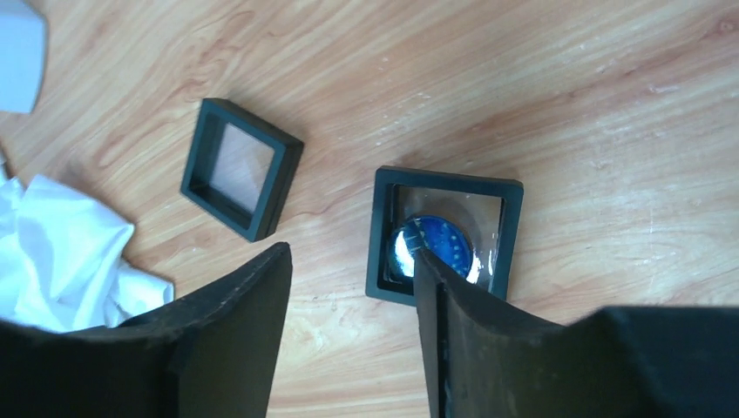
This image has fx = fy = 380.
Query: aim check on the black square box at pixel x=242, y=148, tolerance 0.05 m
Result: no
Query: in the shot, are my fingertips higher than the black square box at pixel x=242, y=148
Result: no
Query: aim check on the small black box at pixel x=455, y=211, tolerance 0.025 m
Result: no
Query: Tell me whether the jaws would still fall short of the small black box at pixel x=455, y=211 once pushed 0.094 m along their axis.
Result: no
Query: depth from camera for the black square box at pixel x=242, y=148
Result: about 0.249 m
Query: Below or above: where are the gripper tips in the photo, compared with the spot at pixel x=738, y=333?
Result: above
